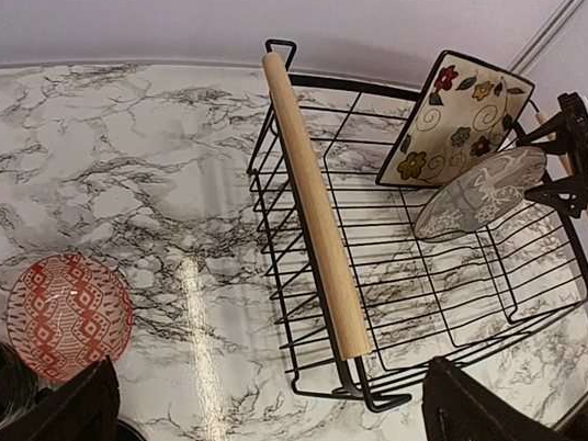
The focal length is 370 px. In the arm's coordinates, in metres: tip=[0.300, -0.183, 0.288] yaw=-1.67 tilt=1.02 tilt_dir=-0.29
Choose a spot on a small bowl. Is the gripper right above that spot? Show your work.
Small bowl: pixel (69, 306)
Going straight down, the gripper lands at: (186, 394)
Gap right in the picture ≈ -0.126 m
Gap up in the picture ≈ 0.073 m
Picture right, in the arm's axes = (cos(yaw), sin(yaw)) = (cos(-1.67), sin(-1.67)) = (-0.099, -0.995)
Picture up, in the arm's axes = (-sin(yaw), cos(yaw)) = (0.995, -0.099)
Move = gap right × picture right + gap up × picture up = -0.126 × (-0.099, -0.995) + 0.073 × (0.995, -0.099) = (0.085, 0.118) m
Target = tip + move = (0.300, -0.183) + (0.085, 0.118) = (0.385, -0.065) m
Distance to move = √(0.085² + 0.118²) = 0.145 m
Lined up (within 0.02 m)? 0.145 ≥ 0.02, so no
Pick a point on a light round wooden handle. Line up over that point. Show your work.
Light round wooden handle: pixel (330, 256)
Going straight down, the gripper lands at: (186, 394)
Gap right in the picture ≈ 0.063 m
Gap up in the picture ≈ 0.080 m
Picture right, in the arm's axes = (cos(yaw), sin(yaw)) = (cos(-1.67), sin(-1.67)) = (-0.099, -0.995)
Picture up, in the arm's axes = (-sin(yaw), cos(yaw)) = (0.995, -0.099)
Move = gap right × picture right + gap up × picture up = 0.063 × (-0.099, -0.995) + 0.080 × (0.995, -0.099) = (0.073, -0.071) m
Target = tip + move = (0.300, -0.183) + (0.073, -0.071) = (0.373, -0.254) m
Distance to move = √(0.073² + (-0.071)²) = 0.102 m
Lined up to begin with (within 0.02 m)? 0.102 ≥ 0.02, so no
